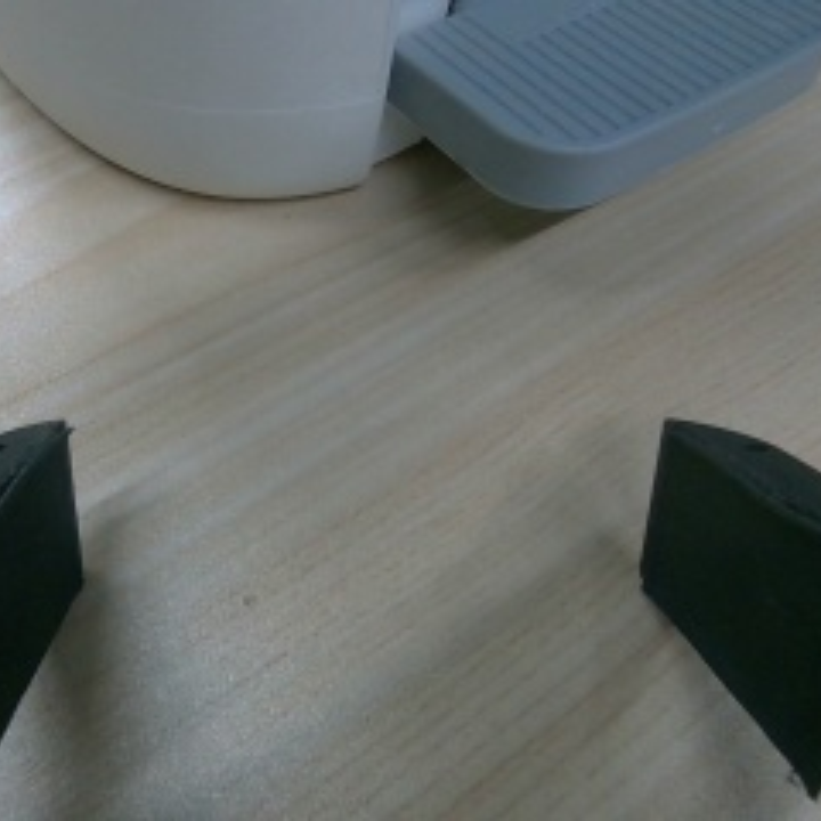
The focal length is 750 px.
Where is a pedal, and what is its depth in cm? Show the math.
Position in the image: (624, 87)
Edge pixels: (395, 106), (781, 106)
Size in pixels = 781 - 395 = 386 px
Actual size ≈ 6.2 cm
Distance = focal length × actual size / size in pixels = 750 × 6.2 / 386 = 12.0 cm
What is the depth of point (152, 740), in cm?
9.5
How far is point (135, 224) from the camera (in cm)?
13.9
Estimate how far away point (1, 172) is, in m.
0.145
